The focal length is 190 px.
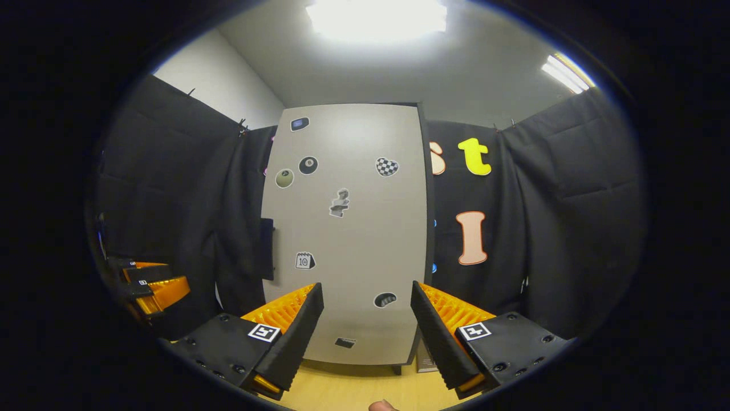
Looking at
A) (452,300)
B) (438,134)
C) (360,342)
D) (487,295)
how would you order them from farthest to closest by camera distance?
(438,134) → (487,295) → (360,342) → (452,300)

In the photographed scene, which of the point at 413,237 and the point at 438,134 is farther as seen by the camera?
the point at 438,134

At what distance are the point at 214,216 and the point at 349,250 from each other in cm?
91.9

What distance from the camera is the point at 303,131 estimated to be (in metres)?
0.39

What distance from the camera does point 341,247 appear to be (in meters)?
0.34

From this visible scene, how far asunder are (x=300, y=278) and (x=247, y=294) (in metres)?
0.76

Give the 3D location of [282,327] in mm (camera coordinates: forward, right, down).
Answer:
(73, -47, 74)

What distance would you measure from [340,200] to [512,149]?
1075 mm

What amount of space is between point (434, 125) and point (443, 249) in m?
0.88

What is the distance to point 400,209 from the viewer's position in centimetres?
32.6

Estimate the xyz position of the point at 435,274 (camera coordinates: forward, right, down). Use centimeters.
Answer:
(84.7, 36.1, 38.3)

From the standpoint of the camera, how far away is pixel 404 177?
33.2 centimetres

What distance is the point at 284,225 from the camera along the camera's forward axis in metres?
0.36

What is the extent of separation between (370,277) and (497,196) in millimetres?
932

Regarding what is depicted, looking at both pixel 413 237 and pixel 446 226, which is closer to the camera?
pixel 413 237

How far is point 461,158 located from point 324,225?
0.97 metres

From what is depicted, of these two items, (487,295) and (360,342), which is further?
(487,295)

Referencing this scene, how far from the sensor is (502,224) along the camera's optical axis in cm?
77.8

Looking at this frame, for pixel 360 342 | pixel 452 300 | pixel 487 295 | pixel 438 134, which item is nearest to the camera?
pixel 452 300

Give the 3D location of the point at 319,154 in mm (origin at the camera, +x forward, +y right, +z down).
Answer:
(373, -103, -138)

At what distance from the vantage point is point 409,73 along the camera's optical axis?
5.060 ft

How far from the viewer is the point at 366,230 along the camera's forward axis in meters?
0.33

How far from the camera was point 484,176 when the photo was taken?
35.79 inches
